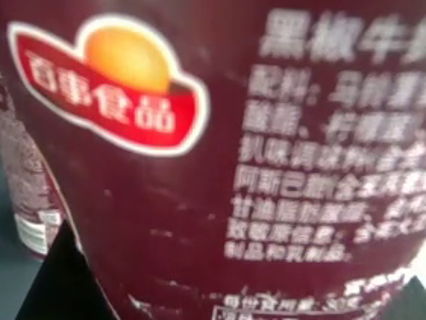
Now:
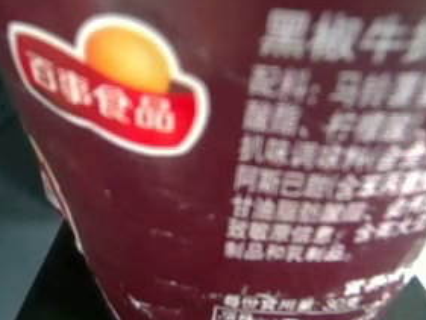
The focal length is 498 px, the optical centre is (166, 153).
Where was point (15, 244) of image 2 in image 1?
out of view
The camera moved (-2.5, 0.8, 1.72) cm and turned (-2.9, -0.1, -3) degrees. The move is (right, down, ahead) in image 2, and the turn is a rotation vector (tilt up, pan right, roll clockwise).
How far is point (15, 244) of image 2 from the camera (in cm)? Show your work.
Same point in image 1: out of view, so can't triangulate
Depth ~ 31.4 cm
